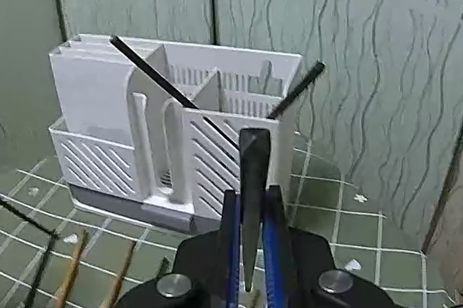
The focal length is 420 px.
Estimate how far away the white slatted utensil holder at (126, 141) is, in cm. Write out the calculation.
Actual size: about 17.4 cm
Opposite edges: (161, 216), (177, 43)
Apparent size = sqrt((177 - 161)^2 + (216 - 43)^2) = 174 px
Depth = focal length * actual size / apparent size = 420 * 17.4 / 174 = 42.0 cm
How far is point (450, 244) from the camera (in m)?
0.679
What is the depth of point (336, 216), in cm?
45.1
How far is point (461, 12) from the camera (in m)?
0.525
